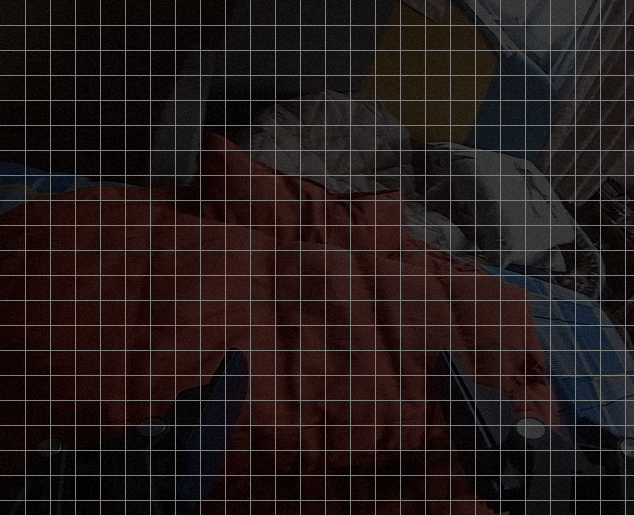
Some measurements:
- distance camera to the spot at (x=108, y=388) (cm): 12.0
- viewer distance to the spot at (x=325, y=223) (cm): 32.2
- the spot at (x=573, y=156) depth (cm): 125.0
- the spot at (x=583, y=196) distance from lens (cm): 140.2
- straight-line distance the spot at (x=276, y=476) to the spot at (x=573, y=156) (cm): 162.9
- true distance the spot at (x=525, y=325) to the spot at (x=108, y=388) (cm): 34.9
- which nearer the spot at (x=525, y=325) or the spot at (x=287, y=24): spot at (x=525, y=325)
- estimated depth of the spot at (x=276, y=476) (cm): 16.5
